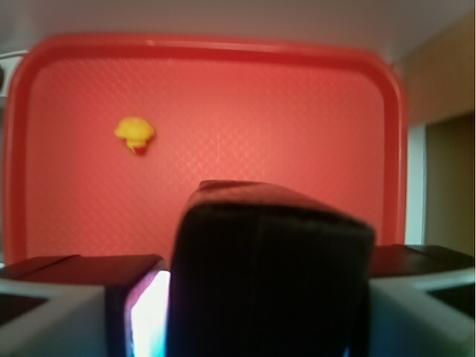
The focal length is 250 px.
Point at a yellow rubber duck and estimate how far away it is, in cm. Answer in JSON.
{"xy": [132, 129], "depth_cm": 22.3}
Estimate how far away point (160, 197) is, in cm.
24.5
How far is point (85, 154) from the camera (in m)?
0.24
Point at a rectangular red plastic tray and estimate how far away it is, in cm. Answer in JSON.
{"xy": [308, 119], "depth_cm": 25.7}
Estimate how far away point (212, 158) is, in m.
0.25
